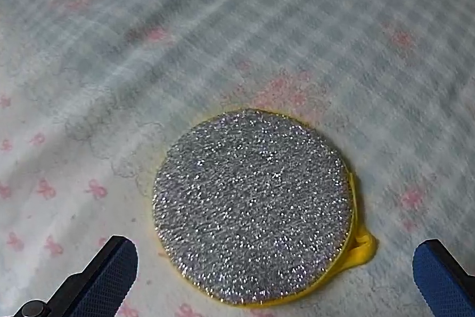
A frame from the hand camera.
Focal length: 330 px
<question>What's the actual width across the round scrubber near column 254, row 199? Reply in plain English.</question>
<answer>Looks like 12.7 cm.</answer>
